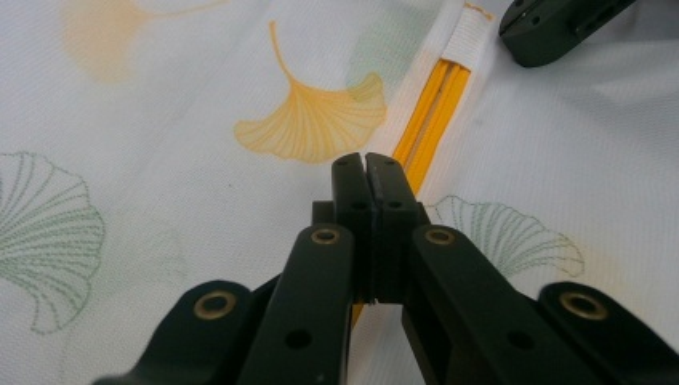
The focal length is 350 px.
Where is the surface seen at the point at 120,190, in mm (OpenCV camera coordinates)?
(-69, -1, 109)

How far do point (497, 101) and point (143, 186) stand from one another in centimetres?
12.8

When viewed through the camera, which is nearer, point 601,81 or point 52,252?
point 52,252

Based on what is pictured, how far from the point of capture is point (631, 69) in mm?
122

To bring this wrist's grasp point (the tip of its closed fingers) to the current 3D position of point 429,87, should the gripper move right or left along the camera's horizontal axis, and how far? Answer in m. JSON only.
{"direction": "right", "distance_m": 0.029}

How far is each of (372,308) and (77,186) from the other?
0.321 feet

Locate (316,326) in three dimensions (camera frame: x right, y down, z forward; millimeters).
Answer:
(-3, 18, 48)

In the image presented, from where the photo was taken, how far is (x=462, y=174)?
0.394ft

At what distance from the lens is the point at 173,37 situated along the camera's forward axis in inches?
5.10

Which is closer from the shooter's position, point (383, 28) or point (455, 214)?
point (455, 214)

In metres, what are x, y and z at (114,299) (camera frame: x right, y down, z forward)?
(-0.064, 0.030, 0.098)

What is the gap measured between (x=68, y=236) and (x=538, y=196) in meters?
0.152

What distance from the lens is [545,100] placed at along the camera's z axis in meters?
0.132

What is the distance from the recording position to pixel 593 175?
124 mm

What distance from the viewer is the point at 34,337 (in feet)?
0.306

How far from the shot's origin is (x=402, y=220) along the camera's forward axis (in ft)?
0.236

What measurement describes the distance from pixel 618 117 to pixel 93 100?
185 millimetres

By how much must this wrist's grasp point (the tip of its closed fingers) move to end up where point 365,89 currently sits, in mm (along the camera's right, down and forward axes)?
(5, -33, 20)

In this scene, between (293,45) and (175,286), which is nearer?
(175,286)

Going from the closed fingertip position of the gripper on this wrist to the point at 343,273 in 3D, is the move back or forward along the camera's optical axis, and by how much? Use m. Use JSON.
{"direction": "back", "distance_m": 0.050}

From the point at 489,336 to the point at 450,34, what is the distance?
0.409 feet

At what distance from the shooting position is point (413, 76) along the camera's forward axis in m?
0.130

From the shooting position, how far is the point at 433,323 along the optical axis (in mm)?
62

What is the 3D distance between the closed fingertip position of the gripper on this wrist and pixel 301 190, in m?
0.018

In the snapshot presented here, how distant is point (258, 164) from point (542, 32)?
0.356 feet
